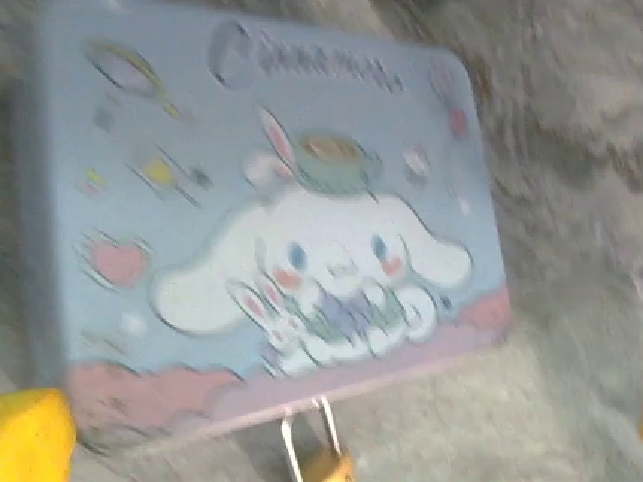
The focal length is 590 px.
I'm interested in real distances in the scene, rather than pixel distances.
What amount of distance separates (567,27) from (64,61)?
41.7 centimetres

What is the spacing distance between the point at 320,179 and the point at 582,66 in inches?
13.90

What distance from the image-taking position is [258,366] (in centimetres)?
17.9

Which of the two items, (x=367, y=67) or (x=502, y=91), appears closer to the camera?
(x=367, y=67)

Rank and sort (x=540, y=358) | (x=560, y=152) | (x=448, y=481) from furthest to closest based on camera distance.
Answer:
(x=560, y=152), (x=540, y=358), (x=448, y=481)

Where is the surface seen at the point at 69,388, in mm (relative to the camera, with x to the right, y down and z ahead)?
(-62, 36, 150)

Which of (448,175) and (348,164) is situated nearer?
(348,164)

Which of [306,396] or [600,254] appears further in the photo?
[600,254]

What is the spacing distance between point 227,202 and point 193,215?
1.2cm

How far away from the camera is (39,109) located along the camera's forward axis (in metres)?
0.157

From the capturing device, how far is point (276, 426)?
261 mm

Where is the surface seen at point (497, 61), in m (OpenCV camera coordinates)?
(0.122, -0.124, 0.392)

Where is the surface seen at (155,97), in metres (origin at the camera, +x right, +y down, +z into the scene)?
(-0.049, -0.042, 0.172)

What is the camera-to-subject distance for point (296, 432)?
266 mm

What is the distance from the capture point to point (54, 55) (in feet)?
0.517

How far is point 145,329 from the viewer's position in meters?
0.162

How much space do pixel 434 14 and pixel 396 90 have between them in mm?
166

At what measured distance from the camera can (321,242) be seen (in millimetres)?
198

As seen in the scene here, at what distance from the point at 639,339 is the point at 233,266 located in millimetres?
375

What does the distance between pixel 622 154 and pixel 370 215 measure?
351mm

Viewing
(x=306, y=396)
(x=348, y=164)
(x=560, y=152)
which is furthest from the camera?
(x=560, y=152)

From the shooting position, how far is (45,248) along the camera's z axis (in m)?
0.159

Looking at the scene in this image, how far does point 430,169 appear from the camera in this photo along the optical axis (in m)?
0.232
